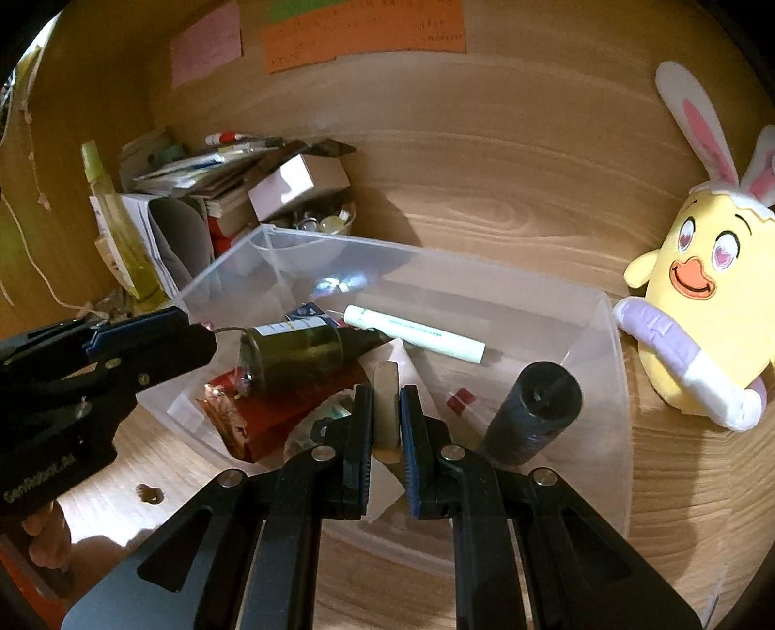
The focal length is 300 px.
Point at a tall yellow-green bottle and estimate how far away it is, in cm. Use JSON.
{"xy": [133, 270], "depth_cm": 24.9}
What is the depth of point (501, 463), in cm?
11.1
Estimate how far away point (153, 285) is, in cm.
28.2
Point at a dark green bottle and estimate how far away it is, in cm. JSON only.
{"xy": [284, 355], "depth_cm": 15.6}
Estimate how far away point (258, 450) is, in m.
0.148
